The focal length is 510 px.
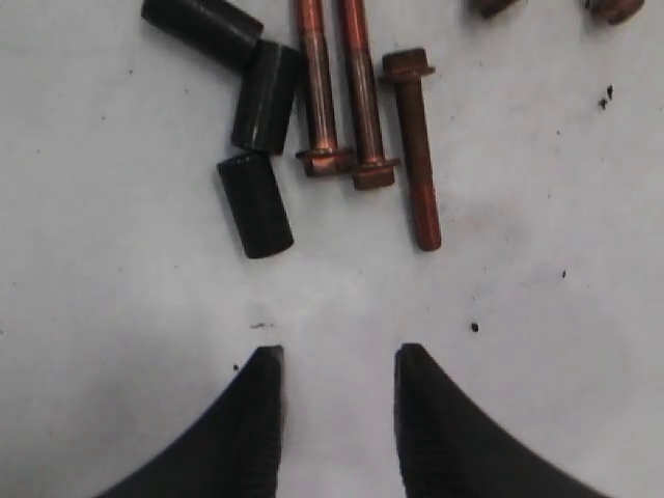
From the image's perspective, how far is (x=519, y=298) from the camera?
0.233m

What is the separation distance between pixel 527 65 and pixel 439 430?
0.172 metres

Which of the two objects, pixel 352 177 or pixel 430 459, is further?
pixel 352 177

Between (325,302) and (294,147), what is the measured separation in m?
0.064

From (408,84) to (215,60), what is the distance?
67 mm

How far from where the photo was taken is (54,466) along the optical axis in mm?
188

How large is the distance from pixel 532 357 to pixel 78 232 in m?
0.203

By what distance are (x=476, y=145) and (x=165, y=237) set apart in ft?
0.418

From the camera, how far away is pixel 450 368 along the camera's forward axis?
0.231m

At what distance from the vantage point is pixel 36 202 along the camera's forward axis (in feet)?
0.548

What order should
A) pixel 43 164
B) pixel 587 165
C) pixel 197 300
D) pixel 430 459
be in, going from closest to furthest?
pixel 430 459, pixel 43 164, pixel 197 300, pixel 587 165

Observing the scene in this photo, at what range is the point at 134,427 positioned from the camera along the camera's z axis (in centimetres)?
19.4

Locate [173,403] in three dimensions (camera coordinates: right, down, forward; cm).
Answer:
(-6.4, 6.8, 19.6)

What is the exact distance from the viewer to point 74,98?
163 millimetres

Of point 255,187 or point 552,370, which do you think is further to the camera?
point 552,370

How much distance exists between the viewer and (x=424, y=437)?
0.087 metres

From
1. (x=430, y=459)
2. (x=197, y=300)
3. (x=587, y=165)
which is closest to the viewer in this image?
(x=430, y=459)

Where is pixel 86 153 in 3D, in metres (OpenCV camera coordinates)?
(-0.084, -0.025, 0.168)

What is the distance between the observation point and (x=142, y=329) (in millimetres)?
186

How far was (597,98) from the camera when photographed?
0.721 feet

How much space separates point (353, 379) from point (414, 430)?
4.99 inches

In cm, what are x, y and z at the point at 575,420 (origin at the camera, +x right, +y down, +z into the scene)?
(12.0, 9.9, 26.2)

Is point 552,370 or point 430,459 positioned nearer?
point 430,459
